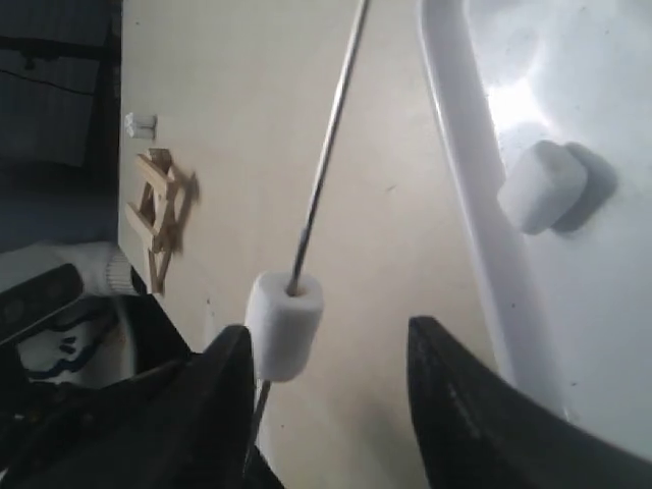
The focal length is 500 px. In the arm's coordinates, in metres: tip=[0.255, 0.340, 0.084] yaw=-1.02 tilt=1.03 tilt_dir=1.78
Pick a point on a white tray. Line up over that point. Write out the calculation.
White tray: at (479, 204)
Spot straight below the gripper: (564, 316)
Error right in the image ≈ -0.034 m
Error up in the image ≈ 0.037 m
Image right, in the arm's axes = (cos(yaw), sin(yaw)) = (cos(-1.02), sin(-1.02)) = (0.523, -0.852)
Image up, in the arm's axes = (-sin(yaw), cos(yaw)) = (0.852, 0.523)
Move = error right × image right + error up × image up = -0.034 × (0.523, -0.852) + 0.037 × (0.852, 0.523) = (0.014, 0.048) m
New position = tip + move = (0.255, 0.340) + (0.014, 0.048) = (0.269, 0.388) m
Length of the move = √(0.014² + 0.048²) = 0.050 m
Already lined up (within 0.02 m)? 0.050 ≥ 0.02, so no
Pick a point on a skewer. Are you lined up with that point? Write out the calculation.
Skewer: at (326, 153)
Spot straight below the gripper: (564, 316)
Error right in the image ≈ -0.146 m
Error up in the image ≈ 0.062 m
Image right, in the arm's axes = (cos(yaw), sin(yaw)) = (cos(-1.02), sin(-1.02)) = (0.523, -0.852)
Image up, in the arm's axes = (-sin(yaw), cos(yaw)) = (0.852, 0.523)
Move = error right × image right + error up × image up = -0.146 × (0.523, -0.852) + 0.062 × (0.852, 0.523) = (-0.024, 0.157) m
New position = tip + move = (0.255, 0.340) + (-0.024, 0.157) = (0.231, 0.497) m
Length of the move = √((-0.024)² + 0.157²) = 0.159 m
Lined up (within 0.02 m)? 0.159 ≥ 0.02, so no
